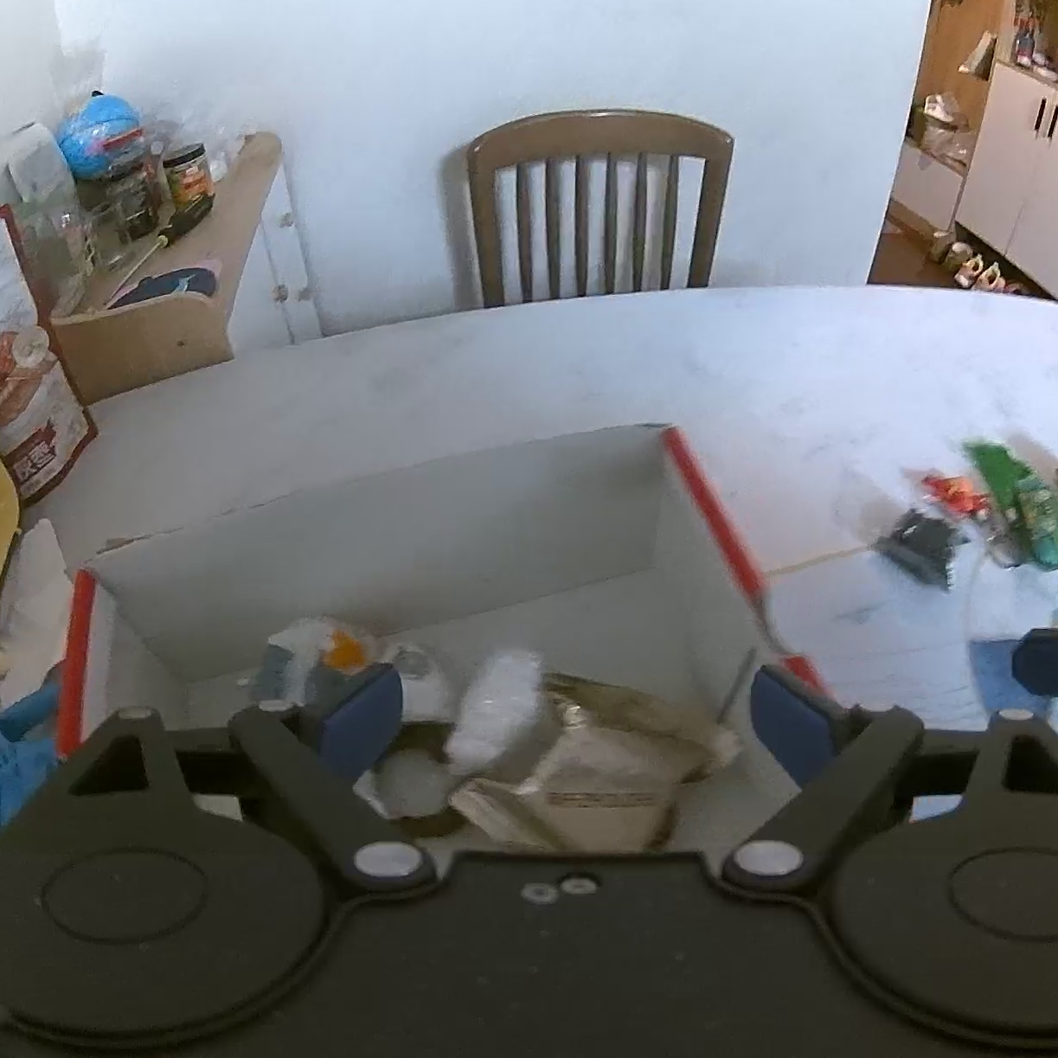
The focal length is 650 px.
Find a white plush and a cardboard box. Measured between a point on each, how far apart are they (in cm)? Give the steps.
White plush: at (500, 704), depth ≈ 26.6 cm
Cardboard box: at (422, 522), depth ≈ 27.9 cm
Gap in the image plane ≈ 8.5 cm
Depth gap = 27.9 − 26.6 = 1.3 cm
Total distance = √(gap in the image plane² + depth gap²) = √(8.5² + 1.3²) = 8.6 cm
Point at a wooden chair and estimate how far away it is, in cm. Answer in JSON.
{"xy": [600, 132], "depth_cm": 89.5}
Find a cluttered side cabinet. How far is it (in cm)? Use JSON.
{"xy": [189, 297], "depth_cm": 44.7}
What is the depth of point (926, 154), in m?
2.232
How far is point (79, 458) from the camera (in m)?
0.411
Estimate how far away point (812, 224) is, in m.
1.265
